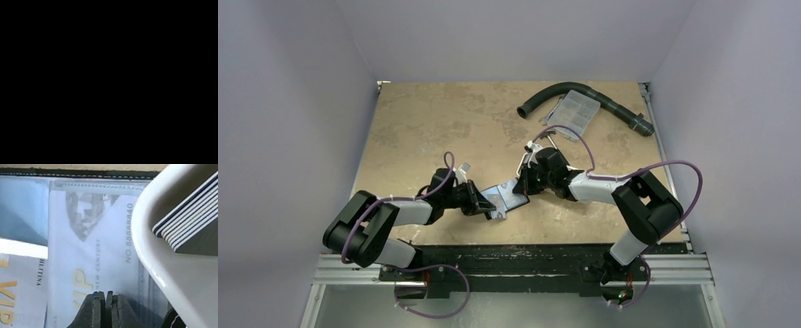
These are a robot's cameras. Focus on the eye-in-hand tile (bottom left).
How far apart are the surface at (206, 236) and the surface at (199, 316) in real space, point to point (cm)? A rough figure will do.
2
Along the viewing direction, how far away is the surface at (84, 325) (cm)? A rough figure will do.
11
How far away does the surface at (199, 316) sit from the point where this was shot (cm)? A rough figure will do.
9
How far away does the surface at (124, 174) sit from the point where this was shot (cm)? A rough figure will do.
17
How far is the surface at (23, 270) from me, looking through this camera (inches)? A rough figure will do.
7
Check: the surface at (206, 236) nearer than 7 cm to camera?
no
